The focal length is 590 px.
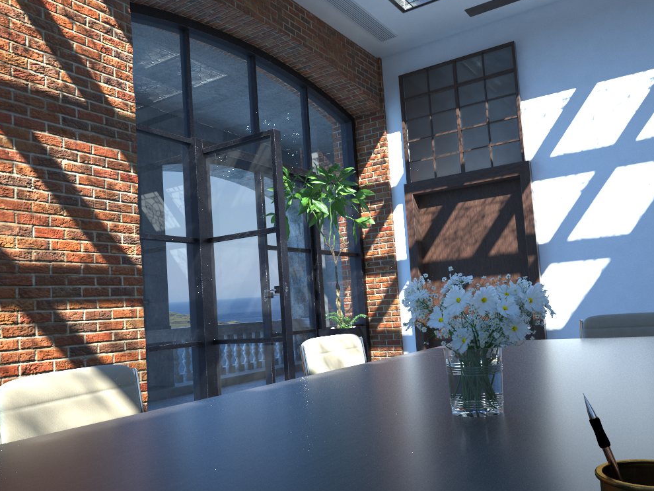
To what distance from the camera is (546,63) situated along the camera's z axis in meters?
6.01

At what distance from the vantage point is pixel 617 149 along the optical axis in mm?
5595

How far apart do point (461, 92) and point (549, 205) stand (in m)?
1.57

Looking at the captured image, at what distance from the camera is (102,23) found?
3713 millimetres

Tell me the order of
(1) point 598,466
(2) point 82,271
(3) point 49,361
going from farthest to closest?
(2) point 82,271, (3) point 49,361, (1) point 598,466

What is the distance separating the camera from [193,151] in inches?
190

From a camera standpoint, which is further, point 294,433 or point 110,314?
point 110,314

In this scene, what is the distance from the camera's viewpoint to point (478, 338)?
1.18 m

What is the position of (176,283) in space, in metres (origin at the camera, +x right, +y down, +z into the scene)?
(-1.18, 0.30, 4.58)

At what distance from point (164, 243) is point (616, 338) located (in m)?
3.19

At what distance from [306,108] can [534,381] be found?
517cm

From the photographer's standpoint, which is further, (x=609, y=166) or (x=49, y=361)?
(x=609, y=166)

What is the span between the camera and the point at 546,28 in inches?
237

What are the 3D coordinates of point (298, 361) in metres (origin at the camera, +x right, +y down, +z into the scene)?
(-0.29, 1.15, 5.78)

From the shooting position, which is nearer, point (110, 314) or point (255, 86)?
point (110, 314)

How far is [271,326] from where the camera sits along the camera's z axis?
444 centimetres

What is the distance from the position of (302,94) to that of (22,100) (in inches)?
142

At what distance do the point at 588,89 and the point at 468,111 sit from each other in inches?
47.1

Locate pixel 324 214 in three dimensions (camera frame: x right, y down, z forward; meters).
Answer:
(-0.02, -0.33, 6.21)

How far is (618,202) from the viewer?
18.2 feet

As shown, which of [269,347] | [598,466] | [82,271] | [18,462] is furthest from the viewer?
[269,347]

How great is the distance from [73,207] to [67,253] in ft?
0.90

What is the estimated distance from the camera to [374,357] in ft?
22.4
